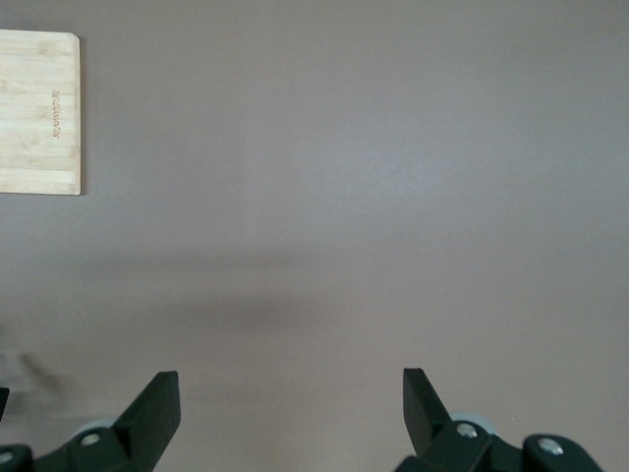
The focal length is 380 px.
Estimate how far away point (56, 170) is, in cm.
57.9
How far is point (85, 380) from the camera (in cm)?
61.6
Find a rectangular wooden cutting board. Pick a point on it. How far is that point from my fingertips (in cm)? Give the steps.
Where the fingertips would meet: pixel (291, 376), depth ≈ 16.4 cm
Rectangular wooden cutting board: pixel (40, 71), depth ≈ 56.7 cm
Ahead = object depth - fingertip depth = 56.7 - 16.4 = 40.3 cm
Right of the fingertips ≈ -40.5 cm
Down from the fingertips ≈ -31.0 cm
Total distance = sqrt(ahead^2 + right^2 + down^2) = sqrt(40.3^2 + (-40.5)^2 + (-31.0)^2) = 65.0 cm
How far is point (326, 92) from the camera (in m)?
0.575
